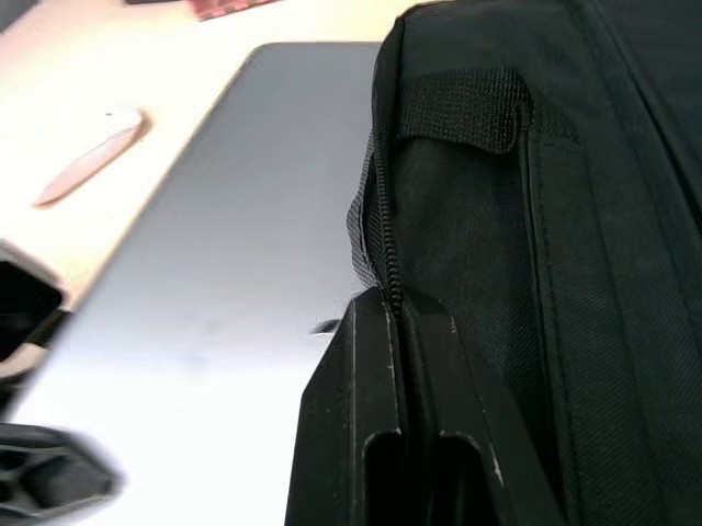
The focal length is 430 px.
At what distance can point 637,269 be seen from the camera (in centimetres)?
10.9

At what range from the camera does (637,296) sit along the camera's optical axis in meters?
0.104

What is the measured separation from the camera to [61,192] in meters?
0.311

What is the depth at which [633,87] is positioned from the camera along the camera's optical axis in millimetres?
162

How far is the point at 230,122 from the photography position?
22.2 centimetres

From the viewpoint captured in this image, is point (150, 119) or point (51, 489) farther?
point (150, 119)

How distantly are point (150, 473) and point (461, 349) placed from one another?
10.4 cm

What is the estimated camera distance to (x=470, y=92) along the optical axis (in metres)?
0.140

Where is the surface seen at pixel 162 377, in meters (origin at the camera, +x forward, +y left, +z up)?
(0.139, 0.061, -0.038)

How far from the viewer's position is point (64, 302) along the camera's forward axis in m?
0.194

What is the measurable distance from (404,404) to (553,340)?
0.162ft

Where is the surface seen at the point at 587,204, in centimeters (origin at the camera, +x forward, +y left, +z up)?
(12.1, -6.7, 1.6)

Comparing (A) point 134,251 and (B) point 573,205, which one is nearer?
(B) point 573,205

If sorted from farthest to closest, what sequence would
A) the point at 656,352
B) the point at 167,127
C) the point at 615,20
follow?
1. the point at 167,127
2. the point at 615,20
3. the point at 656,352

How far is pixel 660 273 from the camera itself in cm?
10.8

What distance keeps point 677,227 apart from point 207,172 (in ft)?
0.597

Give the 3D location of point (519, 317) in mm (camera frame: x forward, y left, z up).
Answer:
(100, -40, -13)

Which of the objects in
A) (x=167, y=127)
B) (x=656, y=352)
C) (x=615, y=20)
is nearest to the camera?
(x=656, y=352)

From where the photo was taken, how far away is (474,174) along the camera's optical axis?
0.130 metres

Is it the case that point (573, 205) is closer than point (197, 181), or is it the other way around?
point (573, 205)

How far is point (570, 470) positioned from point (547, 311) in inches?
1.35

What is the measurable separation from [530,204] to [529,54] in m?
0.096
